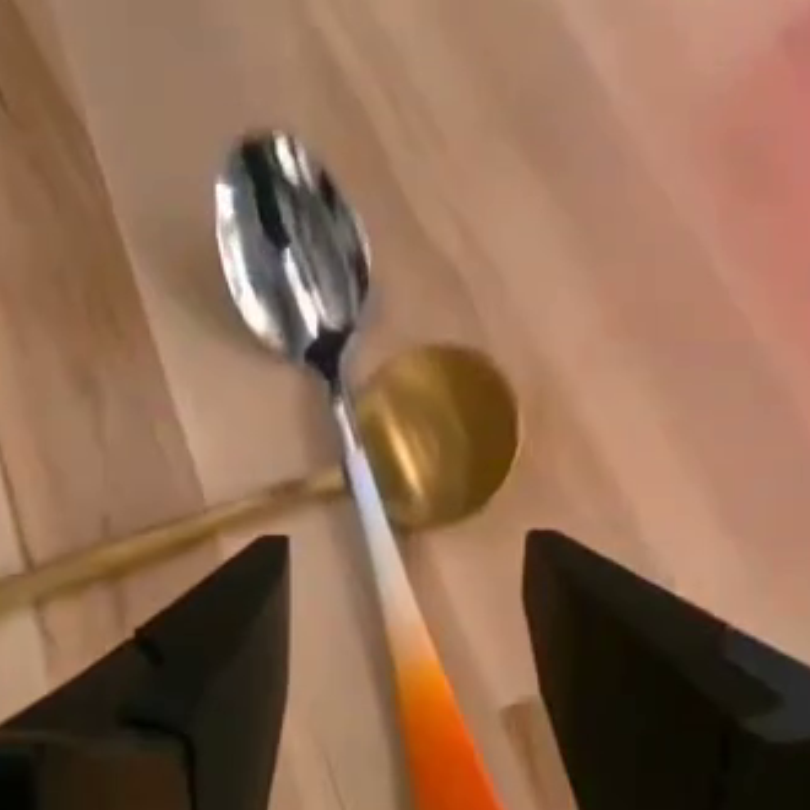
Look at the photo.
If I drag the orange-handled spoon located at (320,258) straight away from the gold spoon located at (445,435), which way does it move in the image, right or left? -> left
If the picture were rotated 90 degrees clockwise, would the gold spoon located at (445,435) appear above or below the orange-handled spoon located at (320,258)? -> below
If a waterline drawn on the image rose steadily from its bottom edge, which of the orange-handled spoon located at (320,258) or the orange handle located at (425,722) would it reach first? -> the orange handle
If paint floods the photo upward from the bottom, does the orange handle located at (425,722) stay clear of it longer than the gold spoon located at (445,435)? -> no
